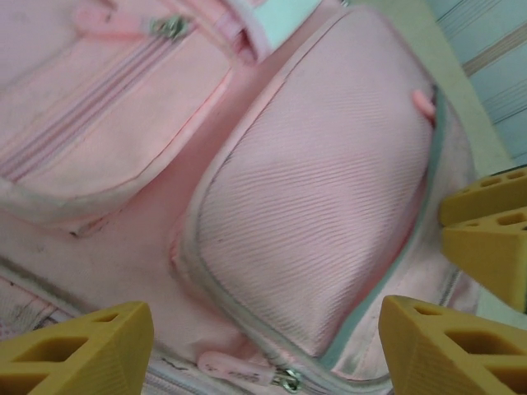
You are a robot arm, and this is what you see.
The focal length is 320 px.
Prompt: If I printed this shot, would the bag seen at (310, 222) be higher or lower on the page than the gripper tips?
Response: The bag seen at (310, 222) is higher in the shot.

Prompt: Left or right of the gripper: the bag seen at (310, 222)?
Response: The bag seen at (310, 222)? right.

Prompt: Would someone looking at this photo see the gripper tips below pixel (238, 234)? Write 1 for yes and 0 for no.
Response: 1.

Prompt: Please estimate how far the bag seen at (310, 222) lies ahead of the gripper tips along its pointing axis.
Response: 5.5 centimetres ahead.

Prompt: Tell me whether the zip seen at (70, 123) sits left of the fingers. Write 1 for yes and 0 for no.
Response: 1

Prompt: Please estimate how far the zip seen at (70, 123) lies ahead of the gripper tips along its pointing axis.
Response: Roughly 4.8 centimetres ahead of the tips.

